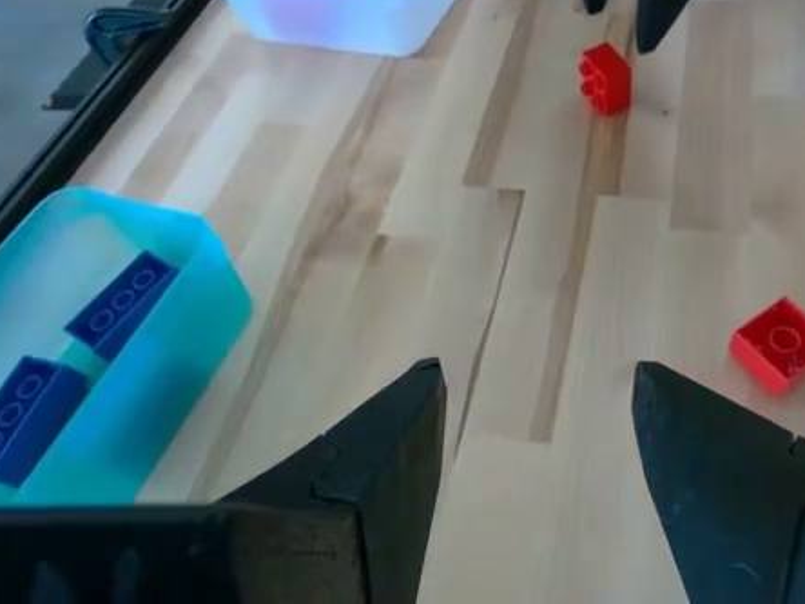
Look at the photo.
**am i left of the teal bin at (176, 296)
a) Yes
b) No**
b) No

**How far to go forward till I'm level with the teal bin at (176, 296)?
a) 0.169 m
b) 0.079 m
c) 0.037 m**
a) 0.169 m

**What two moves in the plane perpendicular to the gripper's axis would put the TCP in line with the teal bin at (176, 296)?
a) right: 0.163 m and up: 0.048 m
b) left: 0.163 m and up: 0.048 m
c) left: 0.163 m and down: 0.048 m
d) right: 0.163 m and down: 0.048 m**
c) left: 0.163 m and down: 0.048 m

